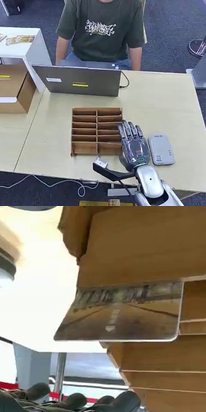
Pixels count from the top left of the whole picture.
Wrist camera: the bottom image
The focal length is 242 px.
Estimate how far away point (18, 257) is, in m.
0.262
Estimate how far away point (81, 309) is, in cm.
12.2
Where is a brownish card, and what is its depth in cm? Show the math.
Location: (122, 312)
Edge pixels: (67, 312), (180, 311)
Size in the image = √((180 − 67)² + (312 − 311)²) = 113 px
Real size ≈ 5.4 cm
Depth = focal length × real size ÷ size in the image = 242 × 5.4 ÷ 113 = 11.6 cm
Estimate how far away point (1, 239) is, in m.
0.235
